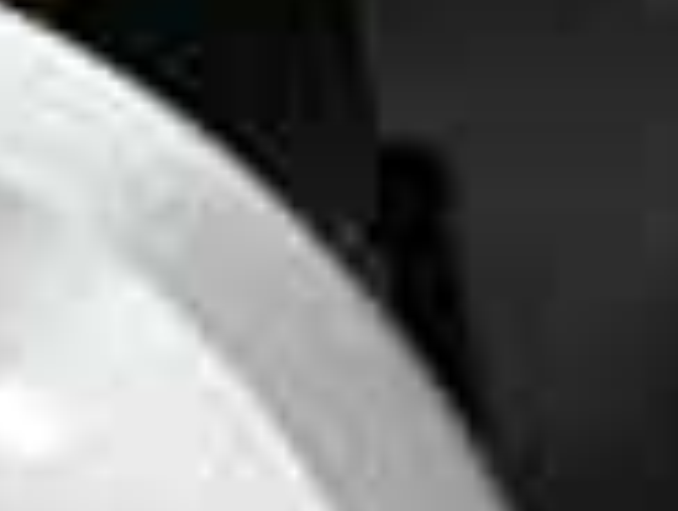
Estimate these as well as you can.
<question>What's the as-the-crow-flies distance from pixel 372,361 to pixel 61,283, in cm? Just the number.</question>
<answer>6.2</answer>
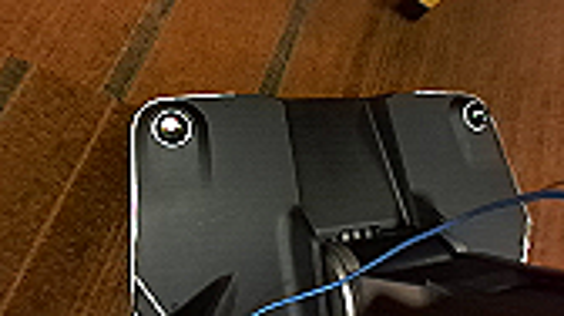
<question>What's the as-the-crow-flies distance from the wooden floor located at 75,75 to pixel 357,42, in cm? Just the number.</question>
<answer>72.5</answer>
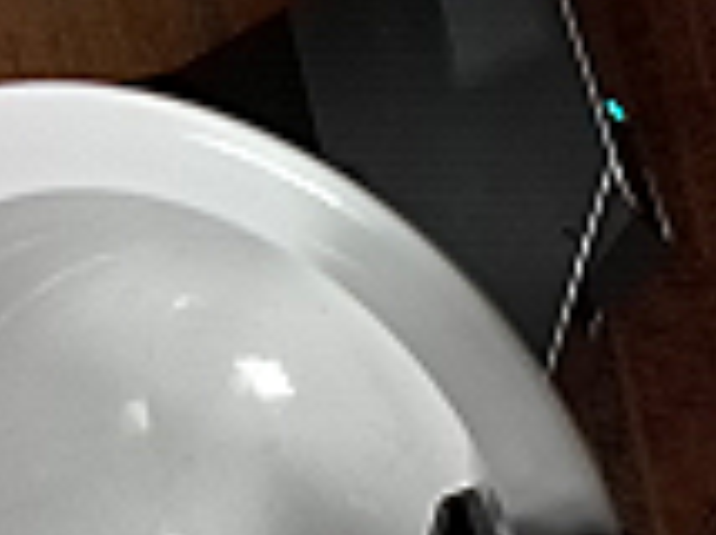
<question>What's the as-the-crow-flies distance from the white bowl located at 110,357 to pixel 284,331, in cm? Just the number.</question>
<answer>4.9</answer>
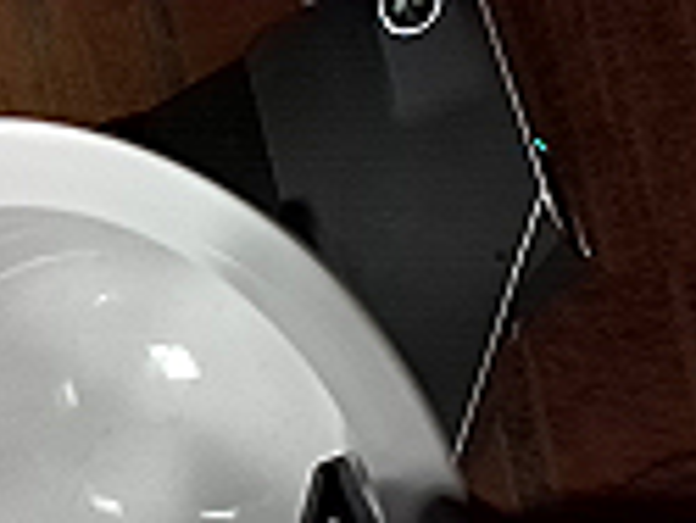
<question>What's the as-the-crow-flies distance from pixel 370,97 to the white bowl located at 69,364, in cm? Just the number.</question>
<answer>36.5</answer>
